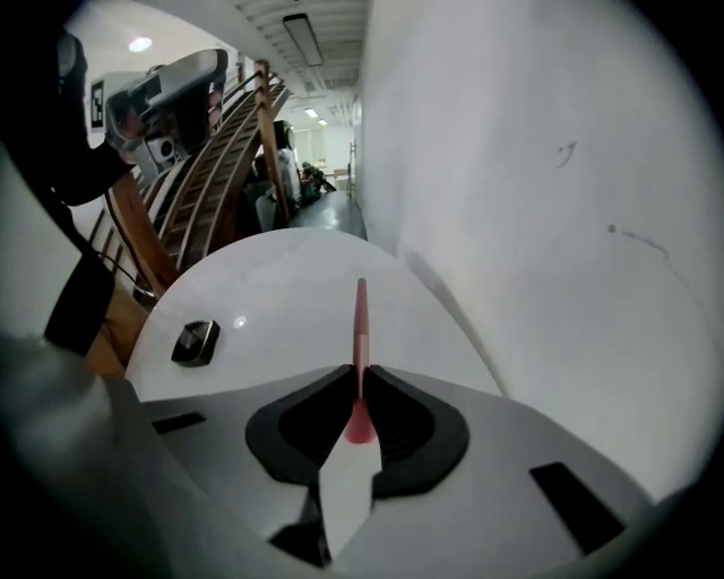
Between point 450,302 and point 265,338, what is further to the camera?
point 450,302

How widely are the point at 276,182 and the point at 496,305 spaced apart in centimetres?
286.1

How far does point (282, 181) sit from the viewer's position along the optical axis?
2244mm

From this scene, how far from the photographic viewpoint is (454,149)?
0.20 metres

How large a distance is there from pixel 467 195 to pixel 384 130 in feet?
2.51

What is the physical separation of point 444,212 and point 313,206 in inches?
135.80

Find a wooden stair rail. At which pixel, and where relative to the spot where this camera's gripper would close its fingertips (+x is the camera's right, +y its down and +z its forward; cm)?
[226,170], offset (-143.0, -124.1, 122.7)

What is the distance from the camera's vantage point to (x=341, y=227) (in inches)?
98.09

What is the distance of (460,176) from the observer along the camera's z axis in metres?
0.21

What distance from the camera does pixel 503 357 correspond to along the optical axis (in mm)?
153

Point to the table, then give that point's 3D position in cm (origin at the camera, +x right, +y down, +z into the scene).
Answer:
(295, 284), at (-12.0, 0.3, 29.6)

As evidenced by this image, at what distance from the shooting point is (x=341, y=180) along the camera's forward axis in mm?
3987

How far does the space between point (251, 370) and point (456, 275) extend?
12.74 inches

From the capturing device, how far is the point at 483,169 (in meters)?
0.16

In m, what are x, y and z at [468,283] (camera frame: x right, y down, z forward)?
(0.150, 0.001, 0.224)

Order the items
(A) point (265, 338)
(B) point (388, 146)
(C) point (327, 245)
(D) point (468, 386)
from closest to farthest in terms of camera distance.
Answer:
(D) point (468, 386)
(A) point (265, 338)
(C) point (327, 245)
(B) point (388, 146)

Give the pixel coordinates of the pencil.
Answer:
[362, 321]

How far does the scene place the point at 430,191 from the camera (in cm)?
31.8

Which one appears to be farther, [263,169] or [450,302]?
[263,169]

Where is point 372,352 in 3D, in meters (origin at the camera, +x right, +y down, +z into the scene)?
(0.011, 0.084, 0.199)

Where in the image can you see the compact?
[198, 343]
